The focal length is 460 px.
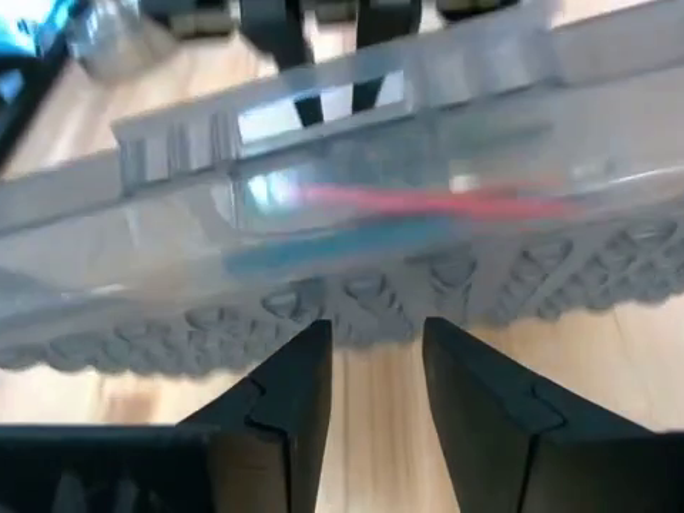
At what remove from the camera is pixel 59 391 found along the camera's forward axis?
0.25m

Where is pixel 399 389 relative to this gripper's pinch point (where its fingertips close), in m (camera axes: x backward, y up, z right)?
(-0.096, -0.039, 0.016)

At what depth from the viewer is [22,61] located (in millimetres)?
485

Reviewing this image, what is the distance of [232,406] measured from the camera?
0.07m

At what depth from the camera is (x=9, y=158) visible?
42.4 centimetres

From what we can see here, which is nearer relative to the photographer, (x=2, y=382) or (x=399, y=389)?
(x=399, y=389)

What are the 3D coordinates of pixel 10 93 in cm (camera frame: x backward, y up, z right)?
(-48.9, 17.5, -35.6)

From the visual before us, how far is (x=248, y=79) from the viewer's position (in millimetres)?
392

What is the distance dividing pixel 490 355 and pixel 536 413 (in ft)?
0.07

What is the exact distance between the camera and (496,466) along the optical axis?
0.07 meters

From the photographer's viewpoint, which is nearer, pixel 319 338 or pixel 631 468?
pixel 631 468

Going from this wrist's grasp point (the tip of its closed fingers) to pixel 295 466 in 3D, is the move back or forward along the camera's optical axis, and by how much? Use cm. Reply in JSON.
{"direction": "back", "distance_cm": 4.4}

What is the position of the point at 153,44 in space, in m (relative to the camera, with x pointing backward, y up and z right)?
(-0.446, 0.205, -0.183)

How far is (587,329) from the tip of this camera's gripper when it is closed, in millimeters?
132

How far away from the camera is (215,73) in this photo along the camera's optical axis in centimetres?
41.5

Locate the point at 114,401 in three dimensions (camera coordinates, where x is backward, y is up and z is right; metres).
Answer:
(-0.240, -0.076, -0.120)

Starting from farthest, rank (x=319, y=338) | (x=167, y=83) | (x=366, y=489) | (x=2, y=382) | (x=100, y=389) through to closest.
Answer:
(x=167, y=83) > (x=2, y=382) > (x=100, y=389) > (x=366, y=489) > (x=319, y=338)

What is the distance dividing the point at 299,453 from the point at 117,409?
0.21 m

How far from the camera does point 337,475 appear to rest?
0.19 meters

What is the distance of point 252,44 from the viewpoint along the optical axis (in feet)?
0.74

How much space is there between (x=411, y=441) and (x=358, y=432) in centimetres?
2.3

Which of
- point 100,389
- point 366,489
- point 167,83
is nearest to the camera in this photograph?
point 366,489

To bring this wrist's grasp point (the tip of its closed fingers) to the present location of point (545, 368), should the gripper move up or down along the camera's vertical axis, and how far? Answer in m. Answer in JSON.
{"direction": "down", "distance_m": 0.027}

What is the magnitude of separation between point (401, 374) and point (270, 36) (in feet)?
0.56

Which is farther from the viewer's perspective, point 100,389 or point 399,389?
point 100,389

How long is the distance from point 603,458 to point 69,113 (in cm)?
52.0

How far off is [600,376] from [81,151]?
416 mm
